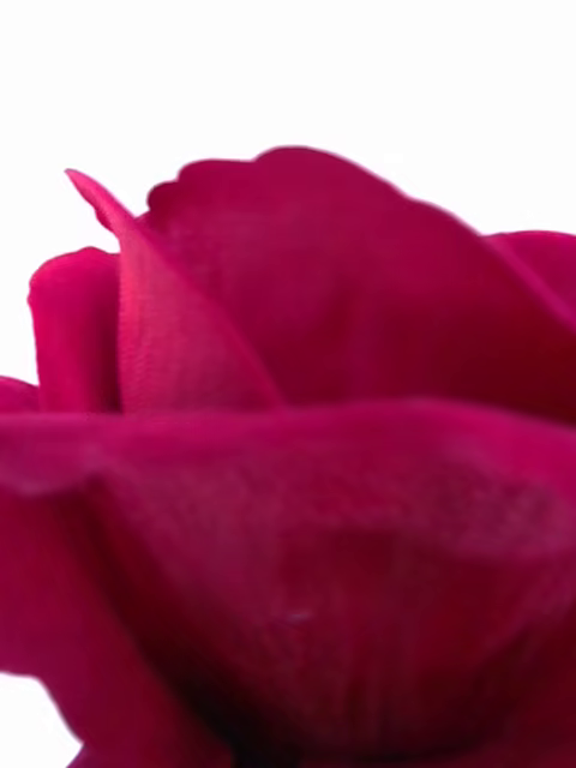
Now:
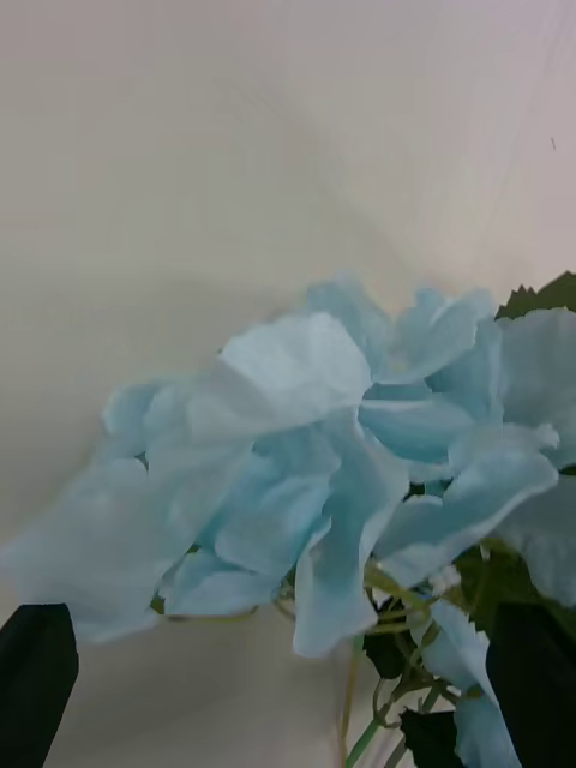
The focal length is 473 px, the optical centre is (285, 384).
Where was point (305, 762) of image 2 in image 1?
out of view
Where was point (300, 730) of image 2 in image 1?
out of view
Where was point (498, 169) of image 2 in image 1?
out of view
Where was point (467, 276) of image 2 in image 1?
out of view
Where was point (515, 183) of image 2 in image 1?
out of view
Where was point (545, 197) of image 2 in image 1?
out of view
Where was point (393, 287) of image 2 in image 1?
out of view
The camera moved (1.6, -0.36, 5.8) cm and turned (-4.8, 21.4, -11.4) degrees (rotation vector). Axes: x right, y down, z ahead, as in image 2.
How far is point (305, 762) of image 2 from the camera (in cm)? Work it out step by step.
Match in image 1: out of view, so can't triangulate
Estimated depth ≈ 24.9 cm
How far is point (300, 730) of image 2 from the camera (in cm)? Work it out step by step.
Match in image 1: out of view, so can't triangulate
Estimated depth ≈ 24.0 cm
